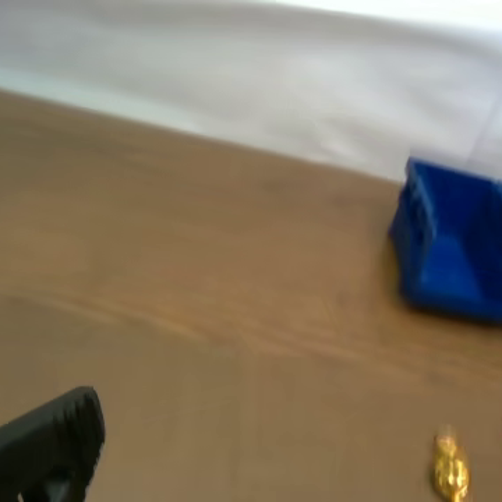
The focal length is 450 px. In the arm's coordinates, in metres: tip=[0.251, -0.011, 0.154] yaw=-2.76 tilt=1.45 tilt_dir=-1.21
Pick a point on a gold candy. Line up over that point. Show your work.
Gold candy: pixel (452, 466)
Where the gripper would land: below the picture
Offset right in the picture ≈ 0.123 m
Offset up in the picture ≈ 0.099 m
Picture right, in the arm's axes = (cos(yaw), sin(yaw)) = (cos(-2.76), sin(-2.76)) = (-0.928, -0.372)
Picture up, in the arm's axes = (-sin(yaw), cos(yaw)) = (0.372, -0.928)
Move = offset right × picture right + offset up × picture up = 0.123 × (-0.928, -0.372) + 0.099 × (0.372, -0.928) = (-0.077, -0.138) m
Goal = tip + move = (0.251, -0.011) + (-0.077, -0.138) = (0.174, -0.149) m
Distance to move = √((-0.077)² + (-0.138)²) = 0.158 m
Lined up to begin with (within 0.02 m)? 0.158 ≥ 0.02, so no
